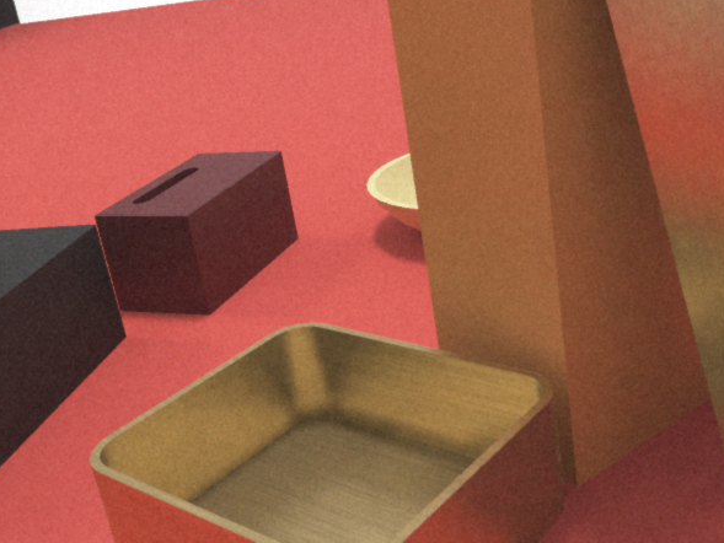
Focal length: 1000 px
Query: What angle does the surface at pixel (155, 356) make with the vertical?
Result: ~90°
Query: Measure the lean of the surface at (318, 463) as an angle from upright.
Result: ~90°
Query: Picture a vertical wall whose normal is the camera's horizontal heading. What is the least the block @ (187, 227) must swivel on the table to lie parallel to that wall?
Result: ~67°
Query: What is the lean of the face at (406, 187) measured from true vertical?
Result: ~42°
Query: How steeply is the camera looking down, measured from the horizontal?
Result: ~23°
